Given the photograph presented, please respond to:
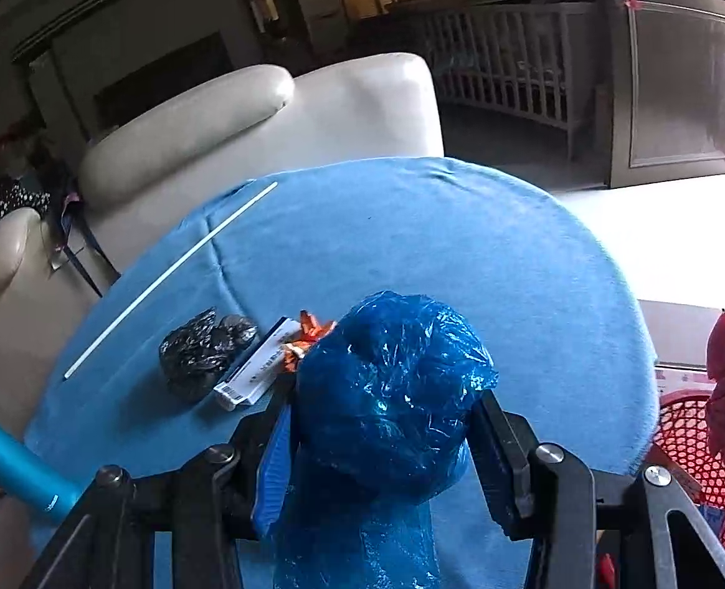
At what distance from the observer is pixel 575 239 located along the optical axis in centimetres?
41.7

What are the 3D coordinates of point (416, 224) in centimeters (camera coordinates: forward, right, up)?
(52.5, 7.6, 9.8)

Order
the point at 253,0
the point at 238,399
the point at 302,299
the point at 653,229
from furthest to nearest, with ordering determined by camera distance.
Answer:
the point at 253,0, the point at 653,229, the point at 302,299, the point at 238,399

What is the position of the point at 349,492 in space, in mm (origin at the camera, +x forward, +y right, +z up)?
(106, -4, -61)

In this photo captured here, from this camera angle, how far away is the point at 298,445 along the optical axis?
11.0cm

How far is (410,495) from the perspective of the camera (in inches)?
3.87

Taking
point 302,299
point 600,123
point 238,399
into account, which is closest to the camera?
point 238,399

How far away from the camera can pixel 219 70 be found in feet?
11.782

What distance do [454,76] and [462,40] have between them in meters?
0.283

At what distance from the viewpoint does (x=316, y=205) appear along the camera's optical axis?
0.646 meters

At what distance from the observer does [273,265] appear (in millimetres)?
547

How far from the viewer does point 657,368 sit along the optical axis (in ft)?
1.428

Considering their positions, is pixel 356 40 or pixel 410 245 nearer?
pixel 410 245

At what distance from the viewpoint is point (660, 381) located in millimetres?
421

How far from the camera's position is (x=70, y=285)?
0.695 metres

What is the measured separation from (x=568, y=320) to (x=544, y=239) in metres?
0.138

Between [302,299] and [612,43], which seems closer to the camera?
[302,299]

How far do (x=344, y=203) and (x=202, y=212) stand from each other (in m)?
0.356

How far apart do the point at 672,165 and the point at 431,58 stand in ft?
5.508

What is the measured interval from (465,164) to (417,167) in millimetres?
87

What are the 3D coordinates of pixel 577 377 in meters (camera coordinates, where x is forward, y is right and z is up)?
(0.293, 0.187, -0.074)

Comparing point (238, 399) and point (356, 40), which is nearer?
point (238, 399)

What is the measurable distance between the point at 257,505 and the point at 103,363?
1.859ft
